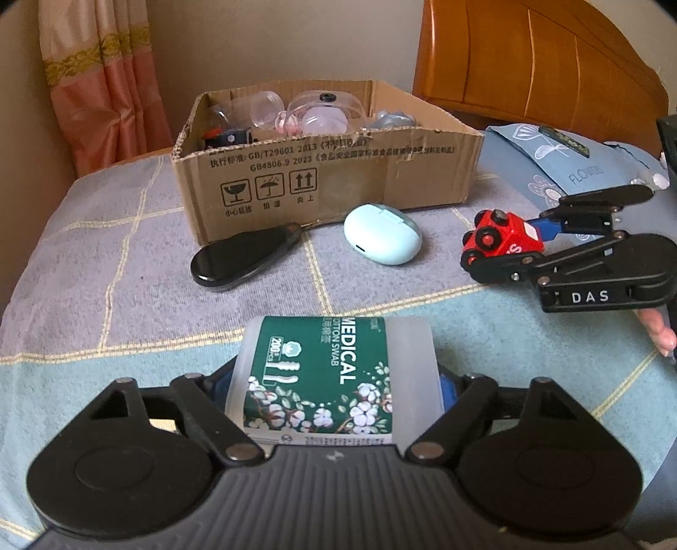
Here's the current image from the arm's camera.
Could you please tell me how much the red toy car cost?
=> I'm sorry, but the price of the toy car can't be told from this photo.
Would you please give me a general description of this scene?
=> Several objects rest on a grey and pale blue cloth with yellowish lines, including an open carton holding clear plastic items, a black oblong object and a pale mint rounded one. A black gripper in the foreground is around a container with a green label, while another gripper on the right holds a small red toy car. A pink curtain and a curved piece of brown wood can be seen in the background.
The mint oval case at (x=383, y=239) and the wooden headboard at (x=538, y=55): distance, in cm?
=> about 99.7 centimeters
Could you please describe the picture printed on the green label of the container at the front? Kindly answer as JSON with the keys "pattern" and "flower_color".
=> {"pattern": "floral", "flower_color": "white"}
Would you mind estimating how wide the mint oval case at (x=383, y=239) is, in cm?
=> about 5.9 centimeters
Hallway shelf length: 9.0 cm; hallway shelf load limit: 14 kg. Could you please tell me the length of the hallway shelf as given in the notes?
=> The notes give the hallway shelf's length as 9.0 cm.
